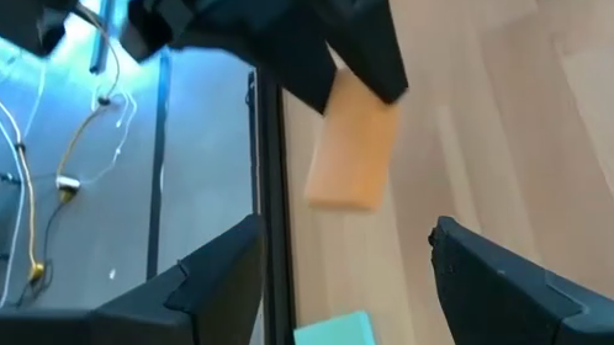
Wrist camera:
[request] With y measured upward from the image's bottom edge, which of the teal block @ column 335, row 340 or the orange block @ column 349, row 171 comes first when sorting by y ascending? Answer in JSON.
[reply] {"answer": "the teal block"}
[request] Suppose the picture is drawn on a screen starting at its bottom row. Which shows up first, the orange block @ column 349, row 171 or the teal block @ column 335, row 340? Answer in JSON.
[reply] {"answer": "the teal block"}
